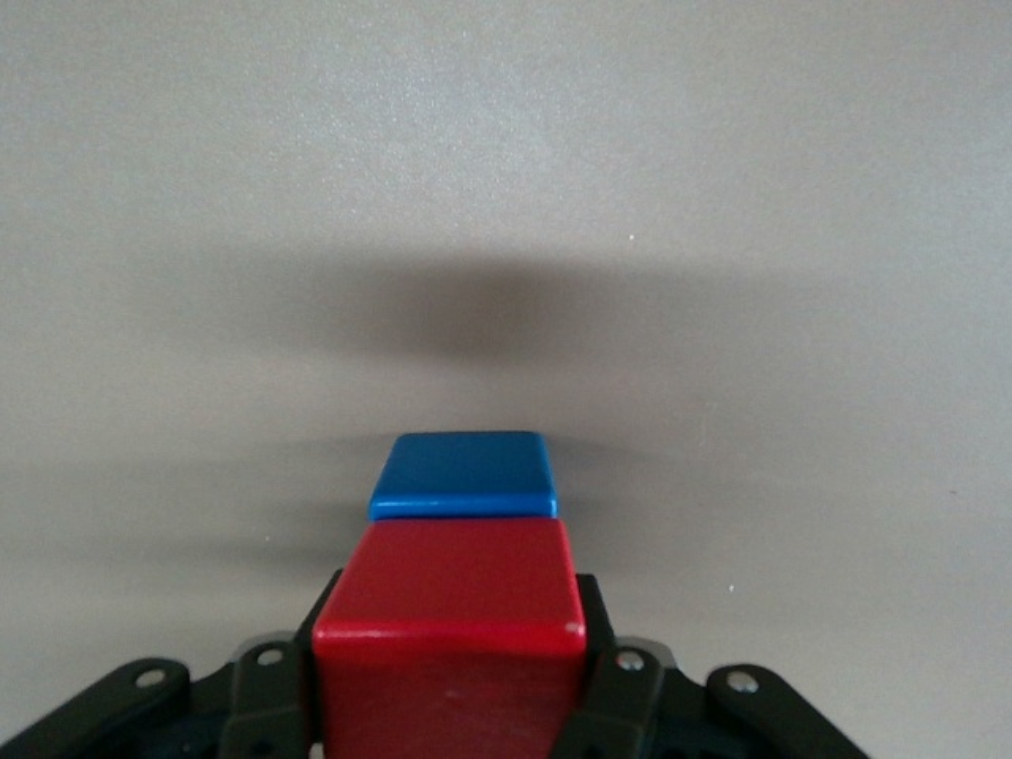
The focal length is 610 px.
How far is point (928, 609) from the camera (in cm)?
23.0
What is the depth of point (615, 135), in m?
0.181
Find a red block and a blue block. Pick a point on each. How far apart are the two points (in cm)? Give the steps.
Red block: pixel (451, 636), depth ≈ 11.4 cm
Blue block: pixel (437, 473), depth ≈ 17.2 cm
Gap in the image plane ≈ 2.4 cm
Depth gap = 17.2 - 11.4 = 5.8 cm
Straight-line distance = √(gap in the image plane² + depth gap²) = √(2.4² + 5.8²) = 6.3 cm
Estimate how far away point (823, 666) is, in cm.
23.5
